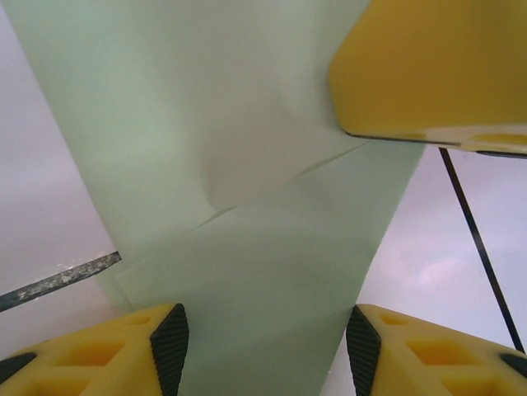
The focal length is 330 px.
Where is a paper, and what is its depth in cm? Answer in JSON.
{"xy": [266, 278], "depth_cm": 10.5}
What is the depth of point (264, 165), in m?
0.109
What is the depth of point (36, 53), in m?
0.093
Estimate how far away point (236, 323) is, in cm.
10.1
